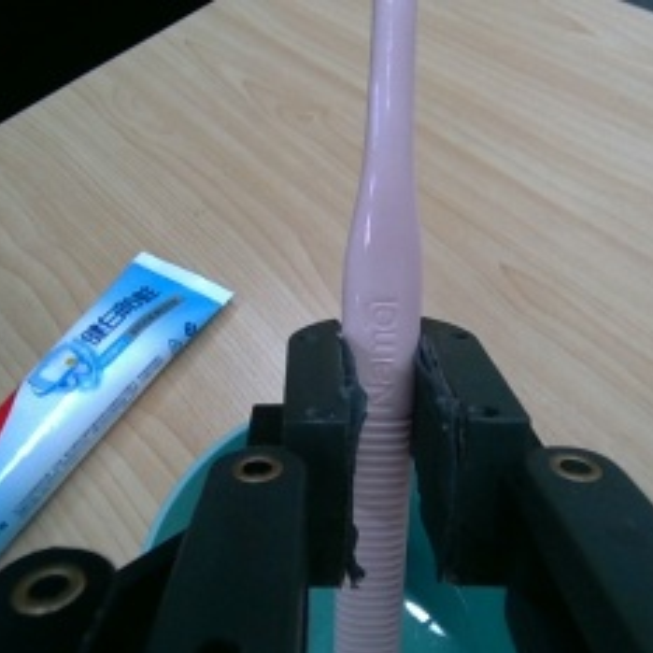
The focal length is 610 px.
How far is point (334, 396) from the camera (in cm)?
8.1
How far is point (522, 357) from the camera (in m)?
0.25
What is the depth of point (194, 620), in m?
0.05
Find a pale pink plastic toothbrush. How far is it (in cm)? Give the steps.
Location: (379, 287)
Opposite edges: (342, 335), (414, 337)
Size in pixels = √((414 - 342)² + (337 - 335)²) = 72 px
Physical size ≈ 1.1 cm
Distance from the camera = focal length · physical size / size in pixels = 610 · 1.1 / 72 = 9.3 cm
